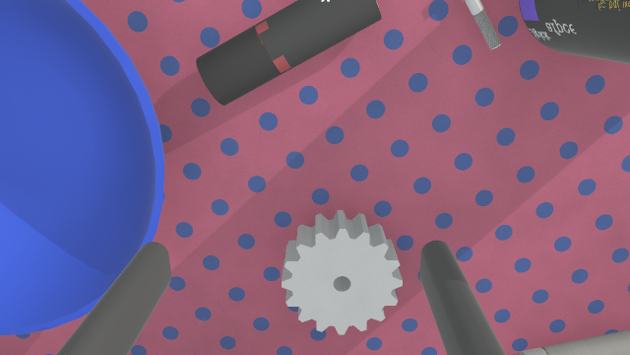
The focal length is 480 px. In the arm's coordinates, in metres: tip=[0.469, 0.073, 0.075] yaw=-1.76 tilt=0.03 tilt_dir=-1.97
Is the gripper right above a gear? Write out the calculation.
Gear: at (334, 260)
Spot straight below the gripper: (300, 174)
Error right in the image ≈ 0.013 m
Error up in the image ≈ -0.033 m
Image right, in the arm's axes = (cos(yaw), sin(yaw)) = (cos(-1.76), sin(-1.76)) = (-0.188, -0.982)
Image up, in the arm's axes = (-sin(yaw), cos(yaw)) = (0.982, -0.188)
Move = error right × image right + error up × image up = 0.013 × (-0.188, -0.982) + (-0.033) × (0.982, -0.188) = (-0.035, -0.007) m
Target = tip + move = (0.469, 0.073) + (-0.035, -0.007) = (0.434, 0.066) m
Distance to move = √((-0.035)² + (-0.007)²) = 0.036 m
Lined up (within 0.02 m)? 0.036 ≥ 0.02, so no
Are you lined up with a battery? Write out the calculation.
Battery: at (282, 44)
Spot straight below the gripper: (300, 174)
Error right in the image ≈ -0.005 m
Error up in the image ≈ 0.057 m
Image right, in the arm's axes = (cos(yaw), sin(yaw)) = (cos(-1.76), sin(-1.76)) = (-0.188, -0.982)
Image up, in the arm's axes = (-sin(yaw), cos(yaw)) = (0.982, -0.188)
Move = error right × image right + error up × image up = -0.005 × (-0.188, -0.982) + 0.057 × (0.982, -0.188) = (0.057, -0.006) m
Target = tip + move = (0.469, 0.073) + (0.057, -0.006) = (0.526, 0.067) m
Distance to move = √(0.057² + (-0.006)²) = 0.057 m
Lined up (within 0.02 m)? 0.057 ≥ 0.02, so no
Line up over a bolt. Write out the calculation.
Bolt: at (483, 23)
Spot straight below the gripper: (300, 174)
Error right in the image ≈ 0.073 m
Error up in the image ≈ 0.063 m
Image right, in the arm's axes = (cos(yaw), sin(yaw)) = (cos(-1.76), sin(-1.76)) = (-0.188, -0.982)
Image up, in the arm's axes = (-sin(yaw), cos(yaw)) = (0.982, -0.188)
Move = error right × image right + error up × image up = 0.073 × (-0.188, -0.982) + 0.063 × (0.982, -0.188) = (0.048, -0.084) m
Target = tip + move = (0.469, 0.073) + (0.048, -0.084) = (0.517, -0.011) m
Distance to move = √(0.048² + (-0.084)²) = 0.097 m
Lined up before moving (within 0.02 m)? 0.097 ≥ 0.02, so no
